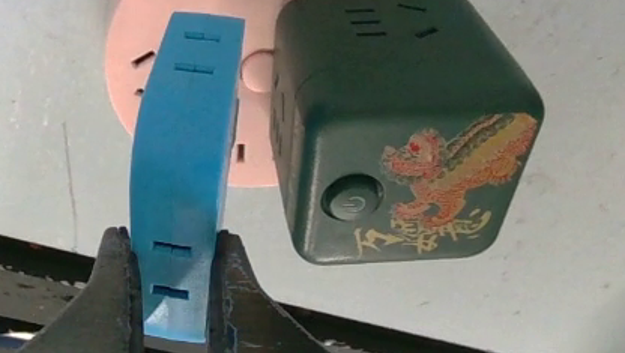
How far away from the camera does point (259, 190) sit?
28.2 cm

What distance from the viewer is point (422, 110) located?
0.505 ft

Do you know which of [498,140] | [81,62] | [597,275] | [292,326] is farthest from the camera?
[597,275]

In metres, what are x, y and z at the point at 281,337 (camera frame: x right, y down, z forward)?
(-0.004, 0.022, 0.087)

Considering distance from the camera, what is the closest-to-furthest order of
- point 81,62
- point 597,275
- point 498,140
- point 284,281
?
1. point 498,140
2. point 81,62
3. point 284,281
4. point 597,275

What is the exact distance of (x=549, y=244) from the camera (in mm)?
336

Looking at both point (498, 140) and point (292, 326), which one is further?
point (498, 140)

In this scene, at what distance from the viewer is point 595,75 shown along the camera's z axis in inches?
10.60

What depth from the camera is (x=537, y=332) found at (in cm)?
39.1

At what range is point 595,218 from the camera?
0.328 m

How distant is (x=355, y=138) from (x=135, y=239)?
0.195ft

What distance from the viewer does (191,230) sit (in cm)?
11.7

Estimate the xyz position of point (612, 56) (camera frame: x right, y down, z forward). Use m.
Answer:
(0.109, -0.045, 0.264)

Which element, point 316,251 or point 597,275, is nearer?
point 316,251

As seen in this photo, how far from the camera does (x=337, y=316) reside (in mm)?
354

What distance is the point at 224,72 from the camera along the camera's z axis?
0.122 metres

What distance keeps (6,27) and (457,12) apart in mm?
146

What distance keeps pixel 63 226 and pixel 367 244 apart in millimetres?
160

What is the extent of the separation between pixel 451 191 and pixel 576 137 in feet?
0.465

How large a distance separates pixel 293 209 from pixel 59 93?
11.5 cm

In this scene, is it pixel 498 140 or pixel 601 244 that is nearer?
pixel 498 140

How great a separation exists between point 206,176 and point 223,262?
0.68 inches

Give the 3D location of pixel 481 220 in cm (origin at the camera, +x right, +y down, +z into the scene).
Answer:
(4.3, 1.1, 18.0)
